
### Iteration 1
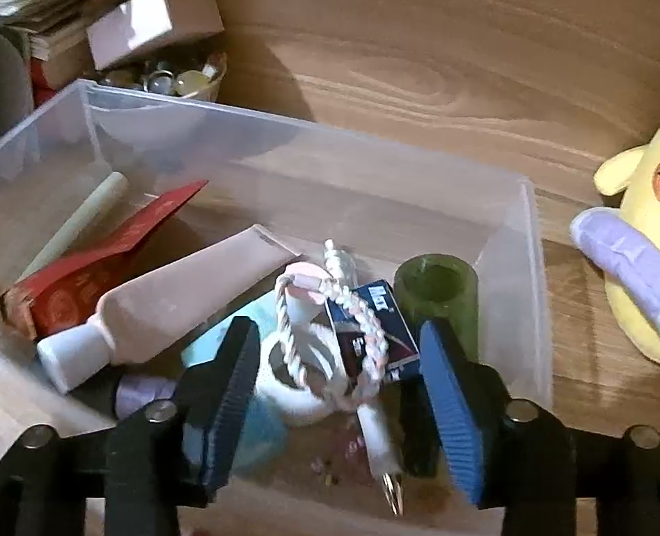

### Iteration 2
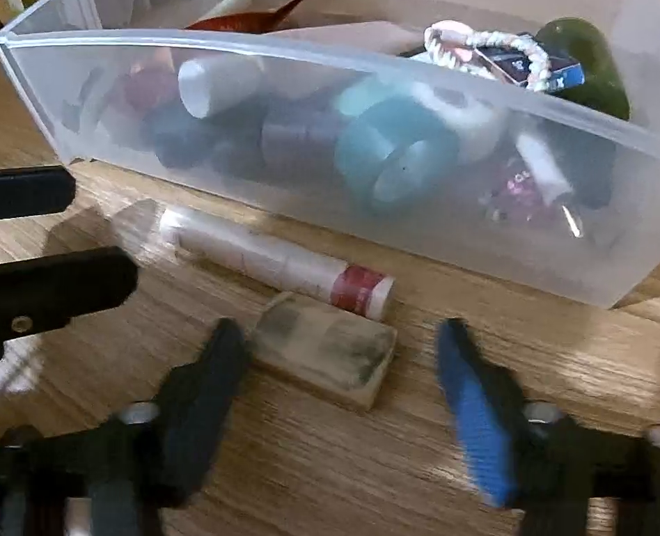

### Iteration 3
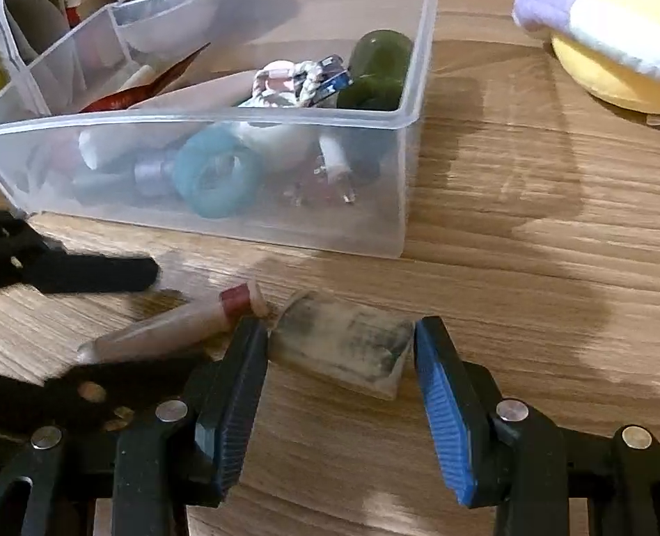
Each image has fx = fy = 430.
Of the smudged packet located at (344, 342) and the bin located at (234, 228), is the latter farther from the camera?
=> yes
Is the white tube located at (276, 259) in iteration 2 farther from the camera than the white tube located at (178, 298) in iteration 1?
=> no
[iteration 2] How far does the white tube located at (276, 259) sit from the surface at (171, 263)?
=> 4.5 centimetres
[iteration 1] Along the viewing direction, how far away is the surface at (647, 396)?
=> 19.1 centimetres
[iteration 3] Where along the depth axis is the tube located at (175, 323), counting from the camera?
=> 15.5 centimetres
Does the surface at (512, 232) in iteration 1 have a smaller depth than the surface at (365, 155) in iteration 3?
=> no
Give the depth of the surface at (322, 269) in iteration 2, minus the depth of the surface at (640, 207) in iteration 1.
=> -5.6 centimetres
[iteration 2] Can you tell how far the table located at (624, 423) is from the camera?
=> 10.7 centimetres
